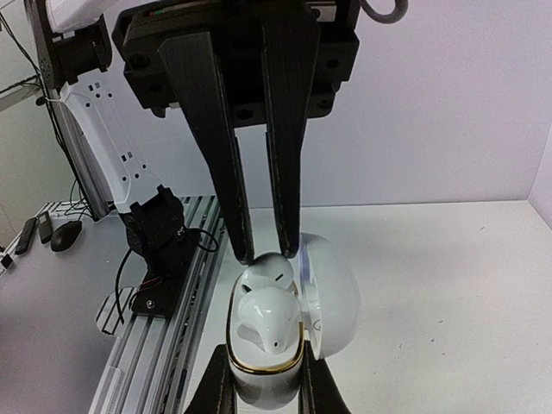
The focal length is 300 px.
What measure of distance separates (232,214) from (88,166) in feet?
2.14

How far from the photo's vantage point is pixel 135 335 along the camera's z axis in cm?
37.8

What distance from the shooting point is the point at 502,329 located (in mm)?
314

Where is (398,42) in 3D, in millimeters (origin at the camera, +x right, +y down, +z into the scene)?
(212, -272, 407)

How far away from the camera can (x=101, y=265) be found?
0.51 metres

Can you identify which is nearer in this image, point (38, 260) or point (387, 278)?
point (387, 278)

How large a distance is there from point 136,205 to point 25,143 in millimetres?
1108

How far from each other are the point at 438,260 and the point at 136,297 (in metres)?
0.50

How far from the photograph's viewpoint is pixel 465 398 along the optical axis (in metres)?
0.25

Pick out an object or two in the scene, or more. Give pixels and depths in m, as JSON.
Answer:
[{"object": "white charging case", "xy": [263, 392], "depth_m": 0.071}]

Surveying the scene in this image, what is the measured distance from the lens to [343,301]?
3.11 inches

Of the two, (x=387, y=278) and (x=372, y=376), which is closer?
(x=372, y=376)

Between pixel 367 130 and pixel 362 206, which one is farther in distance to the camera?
pixel 362 206

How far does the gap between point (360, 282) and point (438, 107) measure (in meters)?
0.34

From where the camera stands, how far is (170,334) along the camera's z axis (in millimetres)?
381

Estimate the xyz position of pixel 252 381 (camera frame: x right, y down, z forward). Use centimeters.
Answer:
(-0.5, 4.7, 7.0)

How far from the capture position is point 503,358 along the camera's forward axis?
28.0 cm

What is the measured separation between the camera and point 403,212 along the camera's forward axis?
0.56m
